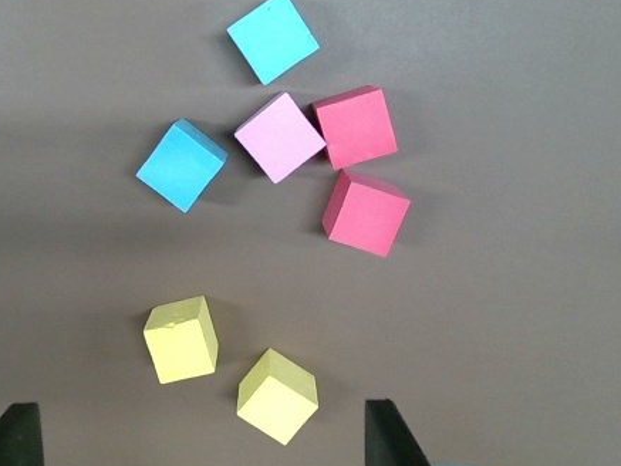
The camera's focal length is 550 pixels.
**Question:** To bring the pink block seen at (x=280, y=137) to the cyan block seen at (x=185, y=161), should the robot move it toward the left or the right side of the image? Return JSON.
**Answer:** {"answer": "left"}

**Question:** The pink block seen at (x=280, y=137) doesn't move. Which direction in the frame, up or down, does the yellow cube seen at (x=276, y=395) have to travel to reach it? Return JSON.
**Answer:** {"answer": "up"}

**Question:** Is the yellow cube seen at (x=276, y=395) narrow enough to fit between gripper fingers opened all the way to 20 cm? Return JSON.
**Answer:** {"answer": true}

